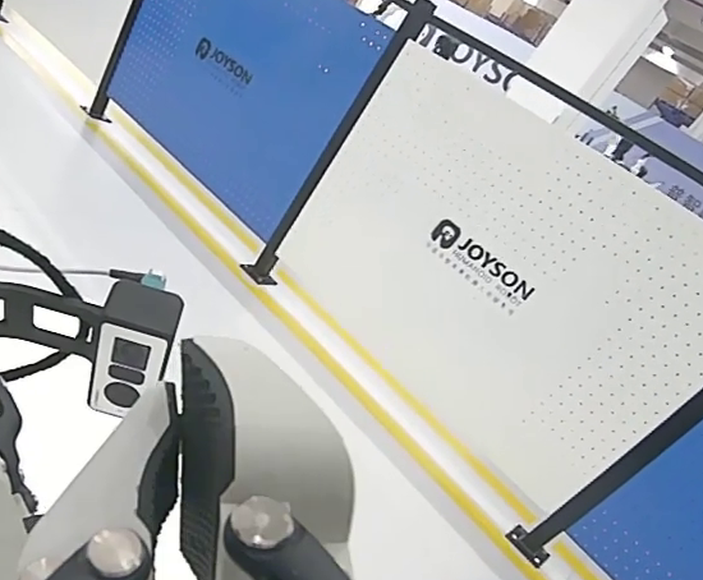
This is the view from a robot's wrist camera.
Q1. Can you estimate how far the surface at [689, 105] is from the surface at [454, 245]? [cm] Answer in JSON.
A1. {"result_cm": 699}

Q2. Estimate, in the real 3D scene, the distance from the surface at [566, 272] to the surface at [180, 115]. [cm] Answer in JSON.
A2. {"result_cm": 135}

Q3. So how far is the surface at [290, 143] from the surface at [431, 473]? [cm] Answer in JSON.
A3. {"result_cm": 114}

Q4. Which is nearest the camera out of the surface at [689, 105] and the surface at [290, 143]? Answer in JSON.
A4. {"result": "surface at [290, 143]"}

